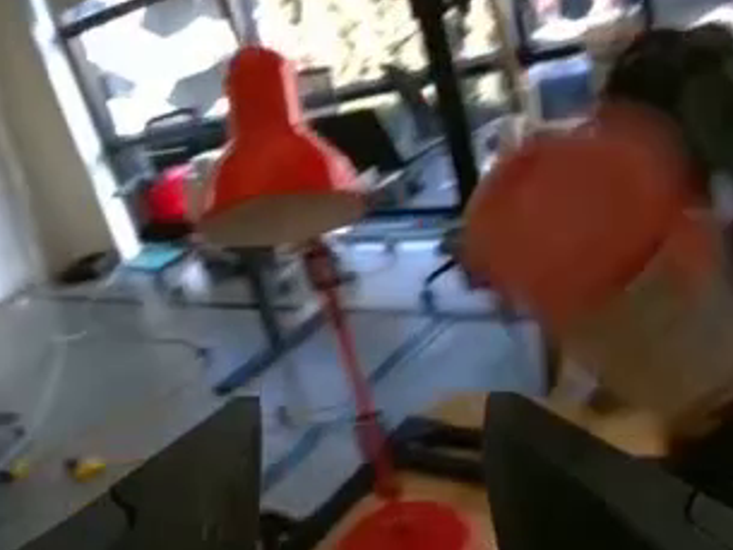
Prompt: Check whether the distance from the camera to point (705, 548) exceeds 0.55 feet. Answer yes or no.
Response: No

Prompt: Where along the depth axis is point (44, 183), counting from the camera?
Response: 17.1 feet

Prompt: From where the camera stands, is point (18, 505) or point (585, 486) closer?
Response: Point (585, 486)

